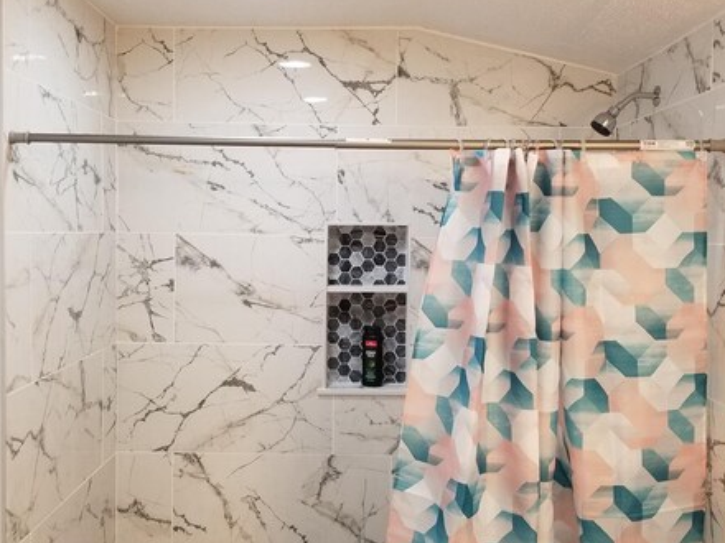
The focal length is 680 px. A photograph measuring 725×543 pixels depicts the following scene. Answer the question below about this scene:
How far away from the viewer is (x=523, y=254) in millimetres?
1652

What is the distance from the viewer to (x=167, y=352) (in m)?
2.39

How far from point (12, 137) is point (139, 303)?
0.86 meters

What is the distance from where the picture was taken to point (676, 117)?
1952 mm

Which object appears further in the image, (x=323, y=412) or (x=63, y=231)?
(x=323, y=412)

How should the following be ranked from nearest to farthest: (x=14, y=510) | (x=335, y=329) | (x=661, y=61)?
(x=14, y=510) → (x=661, y=61) → (x=335, y=329)

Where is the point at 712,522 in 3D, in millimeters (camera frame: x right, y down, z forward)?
(880, 632, 1721)

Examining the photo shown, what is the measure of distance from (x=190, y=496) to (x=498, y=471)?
123 cm

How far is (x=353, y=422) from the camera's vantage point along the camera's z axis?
239 centimetres

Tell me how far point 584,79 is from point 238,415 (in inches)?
66.8

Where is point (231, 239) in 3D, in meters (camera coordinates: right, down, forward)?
(-0.46, -0.11, 2.37)

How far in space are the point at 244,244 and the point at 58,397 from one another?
780 mm

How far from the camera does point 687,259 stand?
5.57ft

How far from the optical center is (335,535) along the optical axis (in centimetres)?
241

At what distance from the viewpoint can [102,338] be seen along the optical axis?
226 centimetres

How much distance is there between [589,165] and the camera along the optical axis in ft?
5.56

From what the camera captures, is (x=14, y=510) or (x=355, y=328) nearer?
(x=14, y=510)

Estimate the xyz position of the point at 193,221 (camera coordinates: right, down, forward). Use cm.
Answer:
(-59, -18, 237)

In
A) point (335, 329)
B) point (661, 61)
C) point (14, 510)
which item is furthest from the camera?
point (335, 329)

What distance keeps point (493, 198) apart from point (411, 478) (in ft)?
2.38

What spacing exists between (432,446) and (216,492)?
3.41ft

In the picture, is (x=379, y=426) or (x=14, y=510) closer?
(x=14, y=510)

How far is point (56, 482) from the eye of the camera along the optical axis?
1920mm
